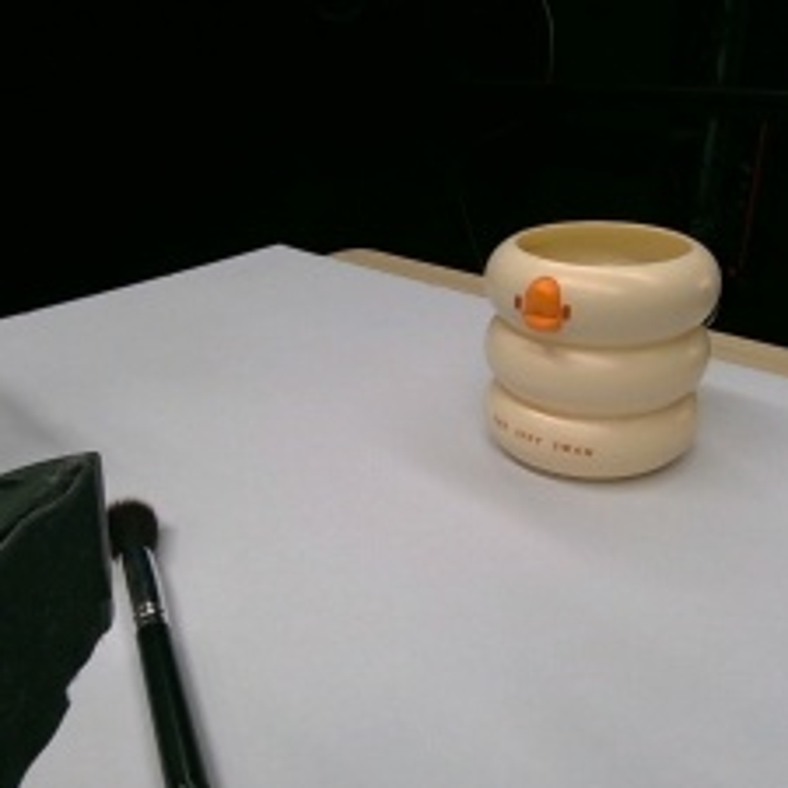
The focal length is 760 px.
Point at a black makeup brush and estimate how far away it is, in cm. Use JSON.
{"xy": [152, 646], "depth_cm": 25.2}
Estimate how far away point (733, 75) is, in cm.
167.5
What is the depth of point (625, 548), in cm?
30.4
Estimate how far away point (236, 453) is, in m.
0.39
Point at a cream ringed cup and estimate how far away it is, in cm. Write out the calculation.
Pixel: (604, 334)
Opposite edges: (488, 350), (709, 350)
Size in the image = 709 - 488 = 221 px
True size ≈ 9.6 cm
Distance from the camera = focal length × true size / size in the image = 760 × 9.6 / 221 = 33.0 cm
